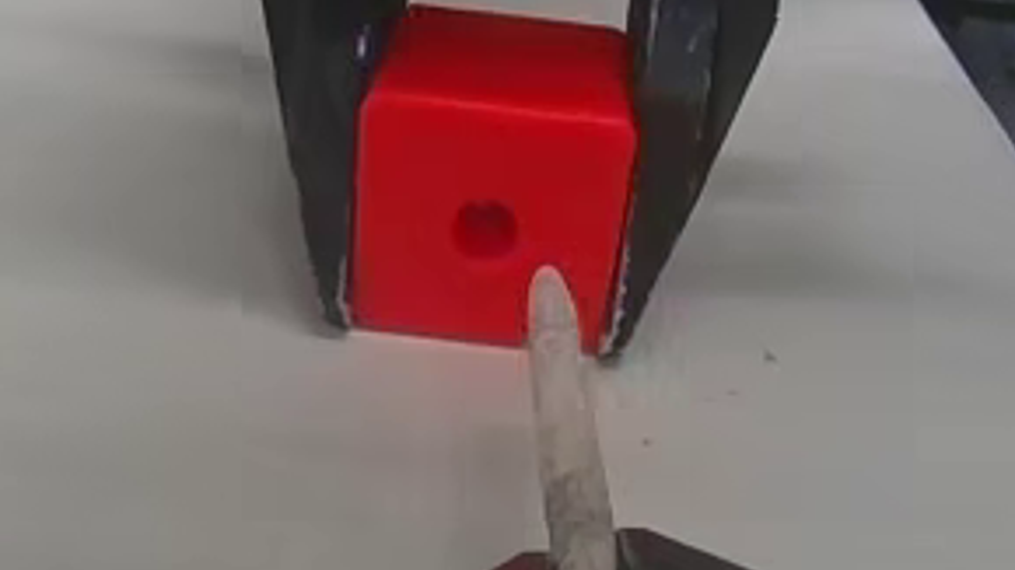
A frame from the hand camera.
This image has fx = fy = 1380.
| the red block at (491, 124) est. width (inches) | 1 |
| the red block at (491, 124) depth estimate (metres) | 0.15 |
